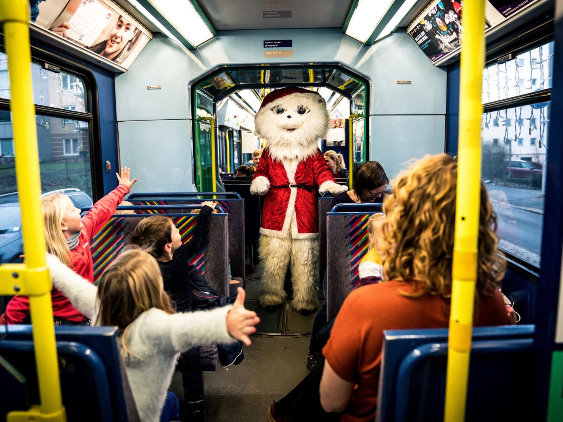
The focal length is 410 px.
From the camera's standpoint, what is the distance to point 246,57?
4732mm

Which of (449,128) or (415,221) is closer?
(415,221)

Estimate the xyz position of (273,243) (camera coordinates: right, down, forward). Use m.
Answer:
(-0.08, 0.33, 4.16)

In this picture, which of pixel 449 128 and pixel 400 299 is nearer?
pixel 400 299

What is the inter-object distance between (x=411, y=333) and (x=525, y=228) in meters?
2.54

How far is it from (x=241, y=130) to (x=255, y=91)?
3.42m

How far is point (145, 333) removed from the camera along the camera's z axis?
1406 millimetres

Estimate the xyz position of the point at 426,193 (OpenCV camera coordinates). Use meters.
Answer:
(0.41, -0.05, 1.17)

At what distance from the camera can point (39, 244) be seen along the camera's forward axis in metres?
0.98

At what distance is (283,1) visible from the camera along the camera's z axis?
3932mm

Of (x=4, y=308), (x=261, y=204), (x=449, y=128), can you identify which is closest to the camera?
(x=4, y=308)

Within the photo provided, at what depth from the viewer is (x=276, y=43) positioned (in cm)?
470

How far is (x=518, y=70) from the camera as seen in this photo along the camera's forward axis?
304cm

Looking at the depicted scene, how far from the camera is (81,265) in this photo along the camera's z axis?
2.38m

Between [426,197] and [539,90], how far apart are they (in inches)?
87.0

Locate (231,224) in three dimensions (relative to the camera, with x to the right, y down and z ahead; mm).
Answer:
(-439, 116, 3615)

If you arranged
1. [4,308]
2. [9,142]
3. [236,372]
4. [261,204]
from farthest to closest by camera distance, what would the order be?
[261,204] → [236,372] → [9,142] → [4,308]

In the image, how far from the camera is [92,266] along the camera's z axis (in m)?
2.69

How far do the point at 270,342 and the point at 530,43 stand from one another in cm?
304

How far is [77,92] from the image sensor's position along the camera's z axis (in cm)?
409

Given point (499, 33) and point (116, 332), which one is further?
point (499, 33)

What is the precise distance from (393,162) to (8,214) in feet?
12.4

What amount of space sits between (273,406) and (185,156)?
347cm
